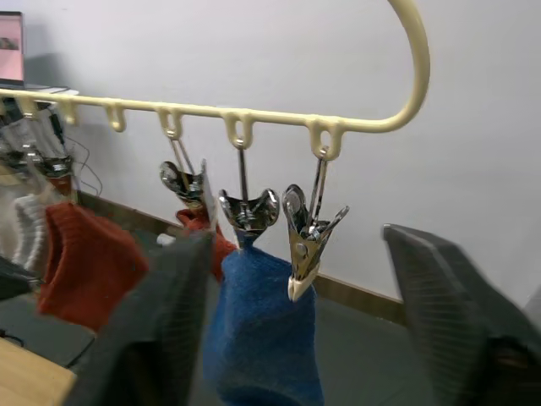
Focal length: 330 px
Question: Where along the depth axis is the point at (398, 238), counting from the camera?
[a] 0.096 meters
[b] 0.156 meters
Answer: a

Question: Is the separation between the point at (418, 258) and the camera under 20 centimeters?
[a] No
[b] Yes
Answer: b

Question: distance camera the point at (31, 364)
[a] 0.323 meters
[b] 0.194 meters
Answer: a

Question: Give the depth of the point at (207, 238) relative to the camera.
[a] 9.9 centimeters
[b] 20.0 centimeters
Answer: a

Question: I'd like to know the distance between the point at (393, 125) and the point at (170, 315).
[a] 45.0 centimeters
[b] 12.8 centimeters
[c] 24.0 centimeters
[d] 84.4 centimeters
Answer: b

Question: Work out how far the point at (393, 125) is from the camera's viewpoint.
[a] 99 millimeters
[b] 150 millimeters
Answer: b

